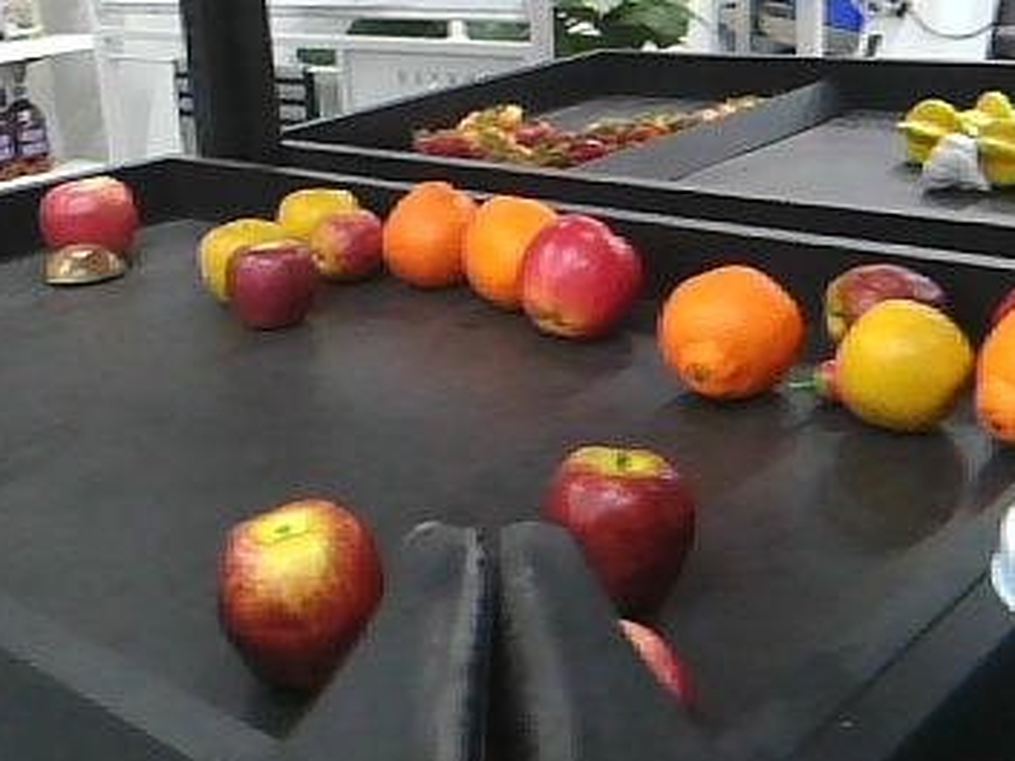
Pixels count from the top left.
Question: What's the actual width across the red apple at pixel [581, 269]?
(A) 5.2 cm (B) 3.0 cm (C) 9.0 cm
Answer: (C) 9.0 cm

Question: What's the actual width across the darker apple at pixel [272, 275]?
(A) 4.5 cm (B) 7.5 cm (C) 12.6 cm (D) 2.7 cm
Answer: (B) 7.5 cm

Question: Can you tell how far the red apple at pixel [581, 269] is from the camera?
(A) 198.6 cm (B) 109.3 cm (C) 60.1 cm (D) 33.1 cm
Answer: (B) 109.3 cm

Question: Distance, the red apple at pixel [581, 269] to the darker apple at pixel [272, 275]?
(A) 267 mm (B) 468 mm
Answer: (A) 267 mm

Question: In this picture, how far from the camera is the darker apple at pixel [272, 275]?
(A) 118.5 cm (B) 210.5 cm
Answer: (A) 118.5 cm

